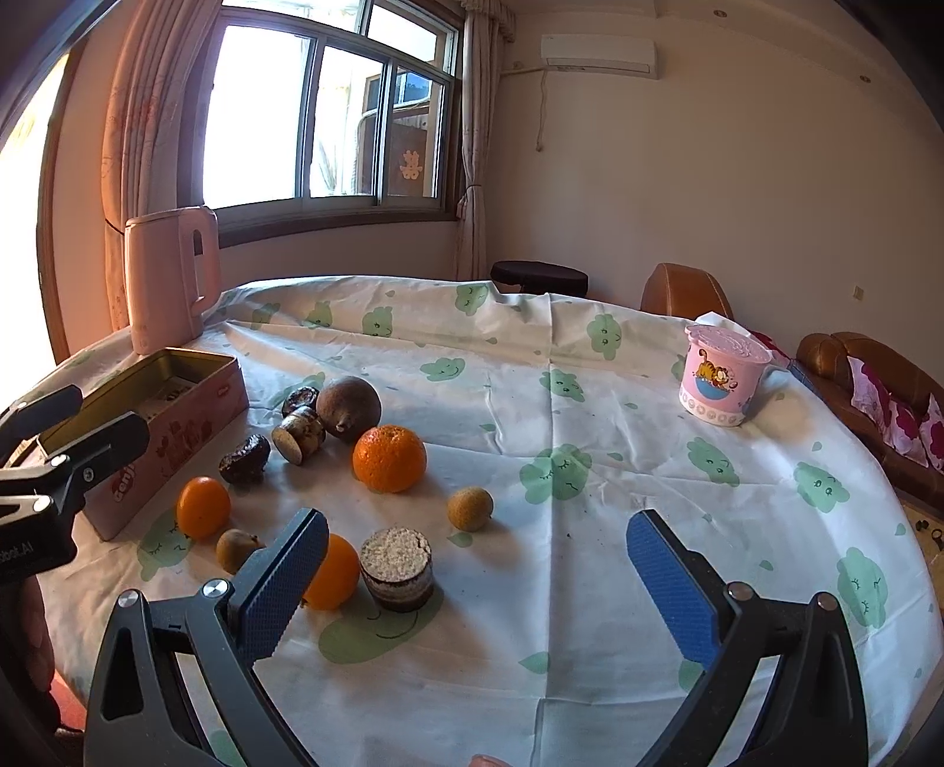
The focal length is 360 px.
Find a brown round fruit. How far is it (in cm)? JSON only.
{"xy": [348, 403], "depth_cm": 24.0}
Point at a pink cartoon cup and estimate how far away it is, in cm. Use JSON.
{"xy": [725, 363], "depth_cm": 29.2}
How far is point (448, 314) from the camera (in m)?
0.445
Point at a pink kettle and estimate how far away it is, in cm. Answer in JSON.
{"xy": [178, 288], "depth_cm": 38.4}
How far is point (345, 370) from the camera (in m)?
0.348
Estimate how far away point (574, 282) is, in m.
1.940
